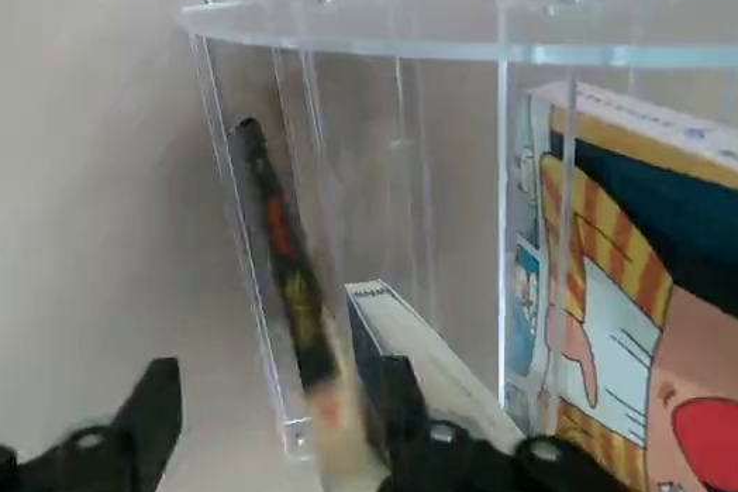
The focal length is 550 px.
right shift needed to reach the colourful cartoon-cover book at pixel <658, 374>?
Yes.
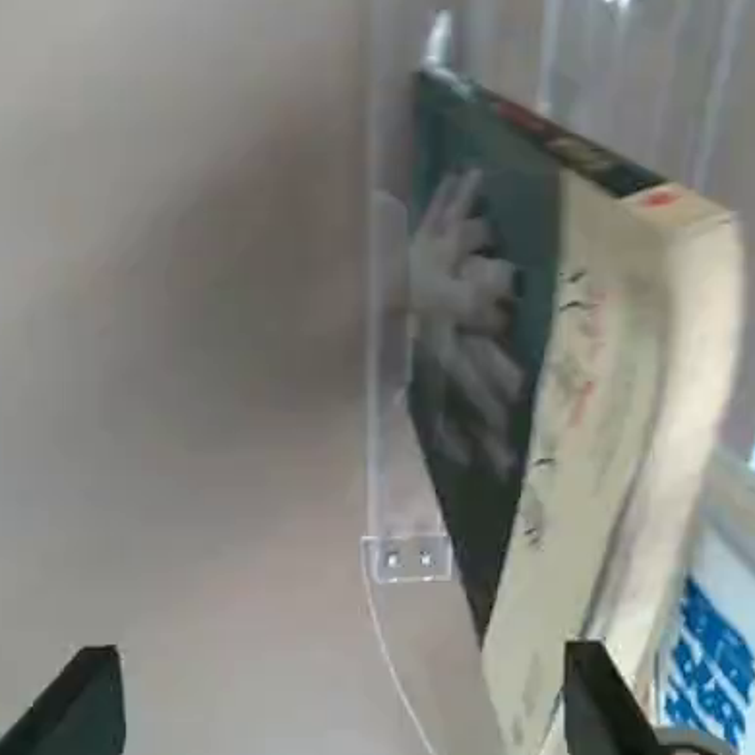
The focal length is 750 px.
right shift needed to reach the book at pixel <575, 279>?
Yes.
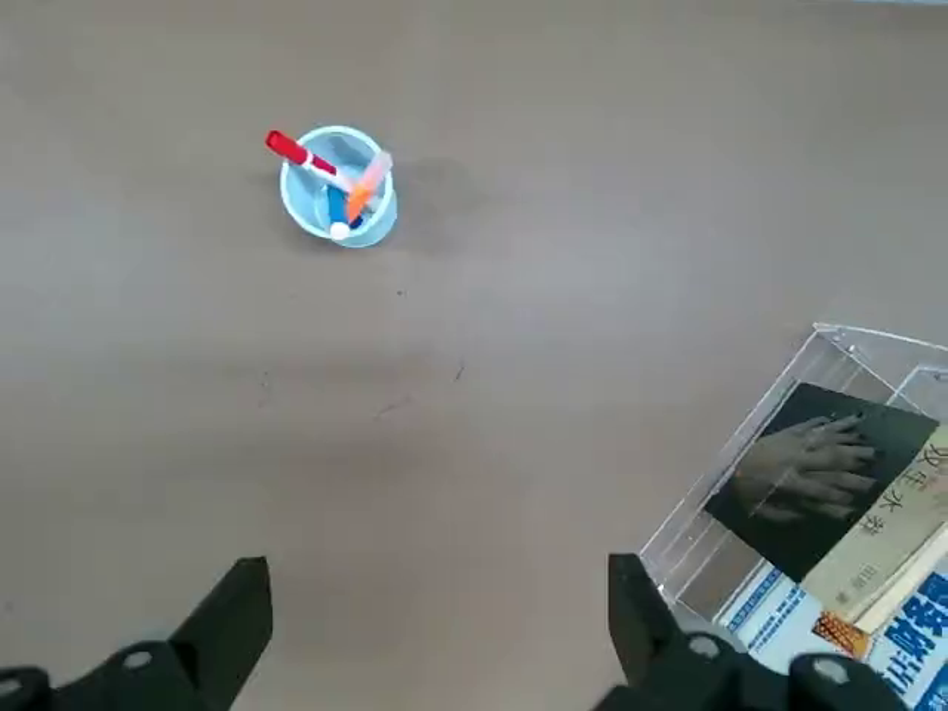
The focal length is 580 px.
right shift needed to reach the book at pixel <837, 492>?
Yes.
